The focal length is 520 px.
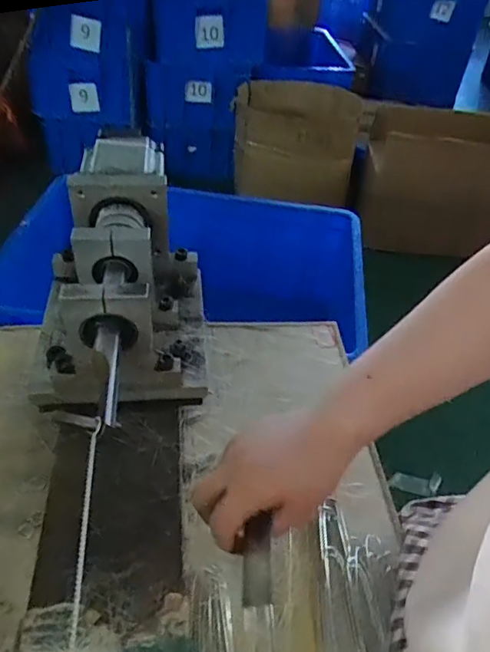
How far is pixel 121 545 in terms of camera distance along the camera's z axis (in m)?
0.37

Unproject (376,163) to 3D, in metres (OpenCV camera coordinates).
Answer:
(0.434, -0.538, 1.715)

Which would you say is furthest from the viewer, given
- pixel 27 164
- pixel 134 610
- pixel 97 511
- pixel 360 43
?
pixel 27 164

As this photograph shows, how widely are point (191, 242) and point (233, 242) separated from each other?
8.9 cm

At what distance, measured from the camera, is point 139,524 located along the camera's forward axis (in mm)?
380

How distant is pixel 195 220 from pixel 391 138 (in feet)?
2.61

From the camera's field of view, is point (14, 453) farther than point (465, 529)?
Yes

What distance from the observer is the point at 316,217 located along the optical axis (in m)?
0.97

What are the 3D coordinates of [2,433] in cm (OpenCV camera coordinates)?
(-21.4, 9.5, 46.0)

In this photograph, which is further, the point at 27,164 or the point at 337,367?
the point at 27,164

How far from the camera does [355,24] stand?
1311mm

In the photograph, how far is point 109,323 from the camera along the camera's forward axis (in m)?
0.37

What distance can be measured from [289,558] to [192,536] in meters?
0.08

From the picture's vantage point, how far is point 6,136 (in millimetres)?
1712

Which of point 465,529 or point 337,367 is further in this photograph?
point 337,367

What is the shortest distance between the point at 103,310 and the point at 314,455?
0.18 metres

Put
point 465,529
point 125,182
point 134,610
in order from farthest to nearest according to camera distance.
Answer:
1. point 125,182
2. point 134,610
3. point 465,529

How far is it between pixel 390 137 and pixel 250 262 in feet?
2.35

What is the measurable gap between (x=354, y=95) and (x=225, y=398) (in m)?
1.29

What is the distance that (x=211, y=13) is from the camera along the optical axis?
1314mm

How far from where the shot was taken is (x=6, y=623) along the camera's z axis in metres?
0.36

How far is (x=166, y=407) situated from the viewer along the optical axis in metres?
0.45

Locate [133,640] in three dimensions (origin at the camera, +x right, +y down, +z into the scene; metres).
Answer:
(-0.070, 0.196, 0.324)
